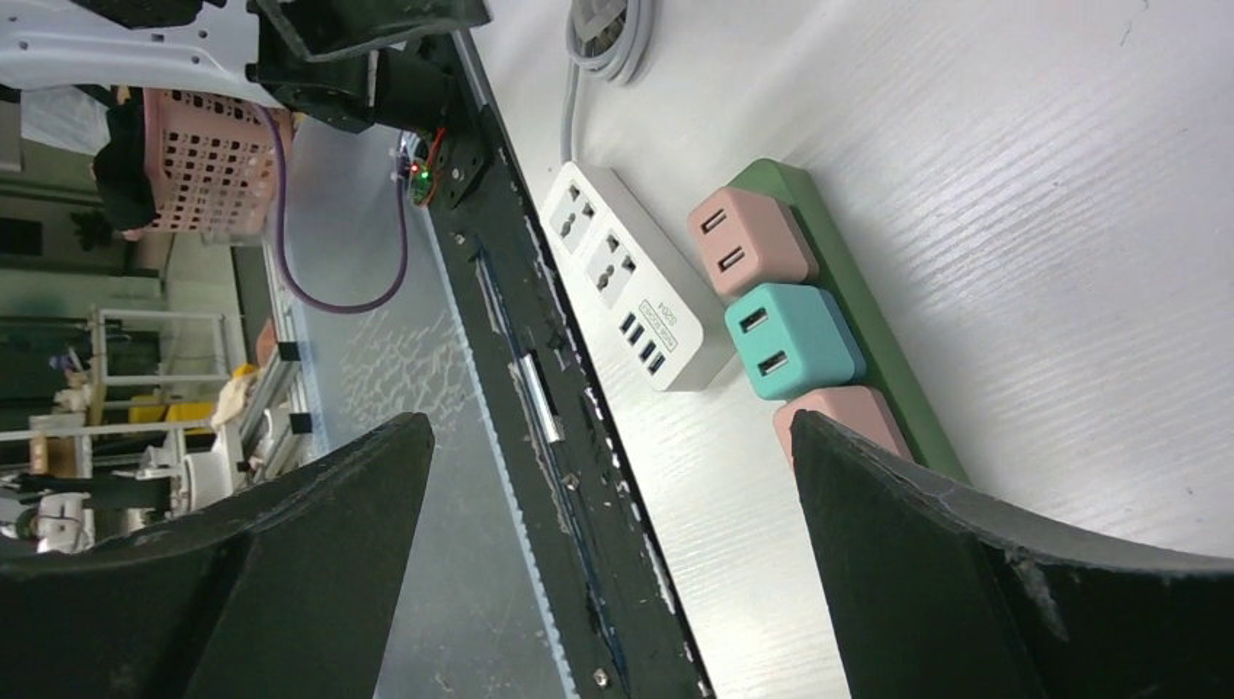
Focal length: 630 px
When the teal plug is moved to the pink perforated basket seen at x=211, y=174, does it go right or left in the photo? left
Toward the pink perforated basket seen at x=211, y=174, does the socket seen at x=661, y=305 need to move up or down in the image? up
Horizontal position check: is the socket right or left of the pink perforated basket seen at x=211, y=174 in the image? right
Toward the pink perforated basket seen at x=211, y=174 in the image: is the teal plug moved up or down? up
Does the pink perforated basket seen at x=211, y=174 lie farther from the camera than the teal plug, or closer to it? farther
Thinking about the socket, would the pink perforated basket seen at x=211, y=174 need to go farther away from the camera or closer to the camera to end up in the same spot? closer
